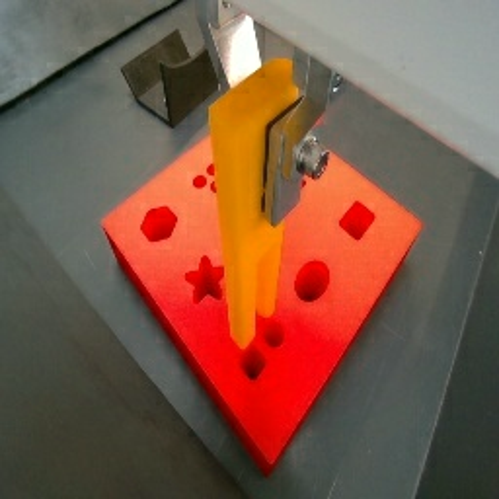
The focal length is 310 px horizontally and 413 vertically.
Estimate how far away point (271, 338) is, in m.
0.260
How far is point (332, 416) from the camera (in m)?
0.266
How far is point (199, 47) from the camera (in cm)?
55.5
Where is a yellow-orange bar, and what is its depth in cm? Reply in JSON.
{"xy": [240, 117], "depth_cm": 10.7}
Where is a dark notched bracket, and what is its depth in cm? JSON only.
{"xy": [168, 82], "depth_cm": 40.9}
